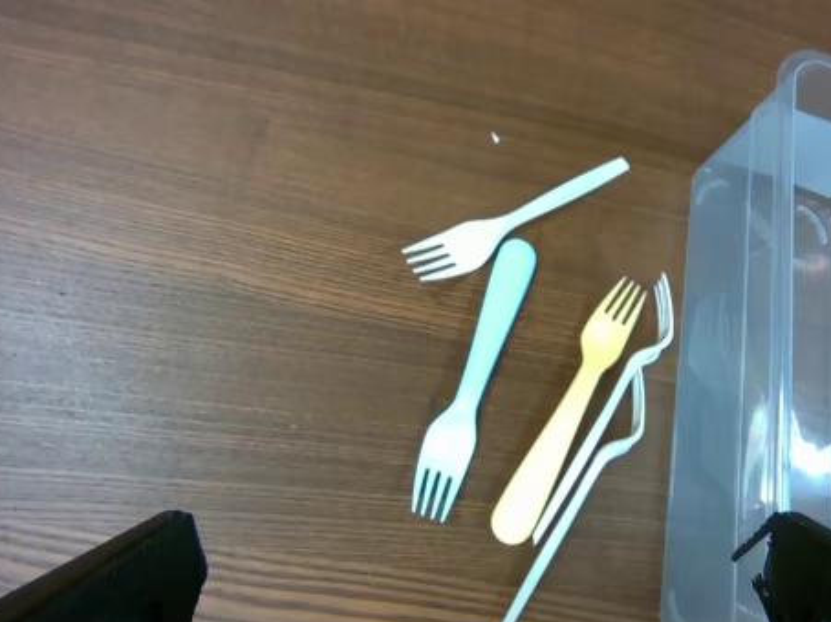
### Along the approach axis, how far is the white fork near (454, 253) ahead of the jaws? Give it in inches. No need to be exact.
I'd say 10 inches.

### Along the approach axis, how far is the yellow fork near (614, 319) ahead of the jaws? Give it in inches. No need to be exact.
I'd say 9 inches.

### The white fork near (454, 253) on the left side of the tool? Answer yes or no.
yes

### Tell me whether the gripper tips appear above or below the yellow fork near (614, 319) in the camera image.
The gripper tips appear below the yellow fork near (614, 319) in the camera image.

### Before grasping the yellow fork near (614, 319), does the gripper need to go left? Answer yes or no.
no

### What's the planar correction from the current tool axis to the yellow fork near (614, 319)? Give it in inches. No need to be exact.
The gripper should go 3 inches to the right and 3 inches down.

